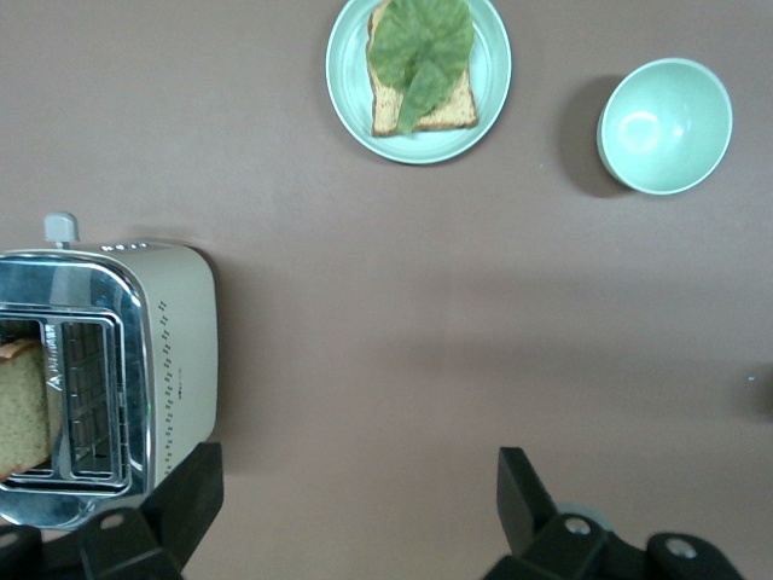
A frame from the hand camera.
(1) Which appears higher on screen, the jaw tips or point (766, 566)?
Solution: the jaw tips
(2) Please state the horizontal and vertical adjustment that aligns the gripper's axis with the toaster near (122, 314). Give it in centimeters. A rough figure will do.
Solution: 21 to the left, 3 up
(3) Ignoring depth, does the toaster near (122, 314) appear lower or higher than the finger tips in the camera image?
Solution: higher
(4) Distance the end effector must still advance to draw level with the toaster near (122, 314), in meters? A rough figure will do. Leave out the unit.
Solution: 0.22
